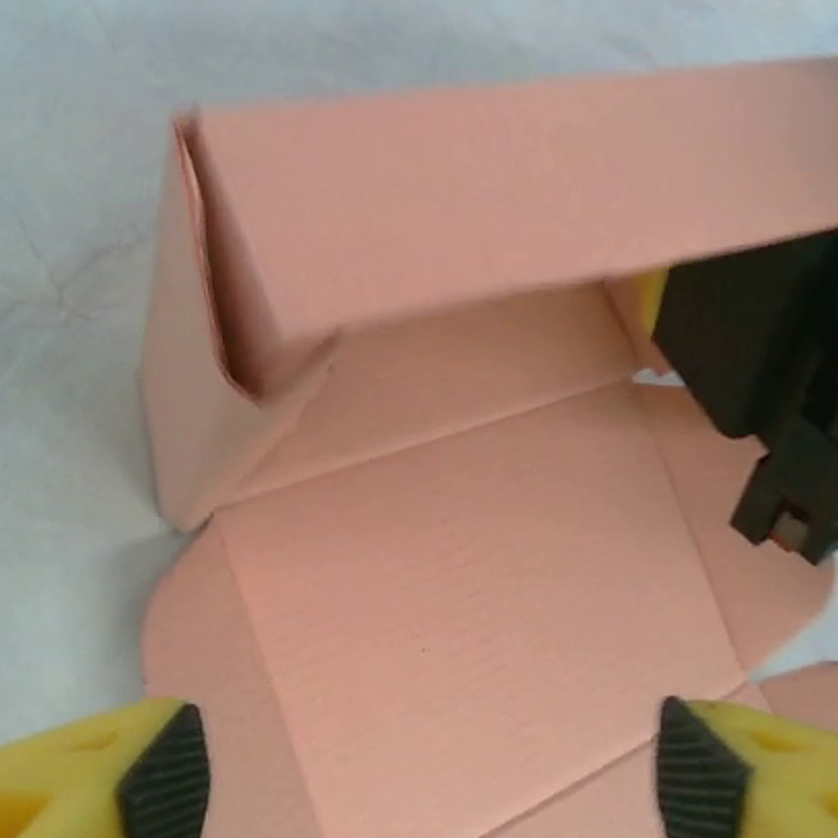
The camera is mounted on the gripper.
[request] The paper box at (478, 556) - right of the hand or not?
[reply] Yes.
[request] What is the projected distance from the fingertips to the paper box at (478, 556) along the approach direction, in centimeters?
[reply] Around 12.2 cm.
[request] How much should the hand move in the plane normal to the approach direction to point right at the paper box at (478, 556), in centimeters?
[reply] 1.4 cm right and 5.8 cm down.
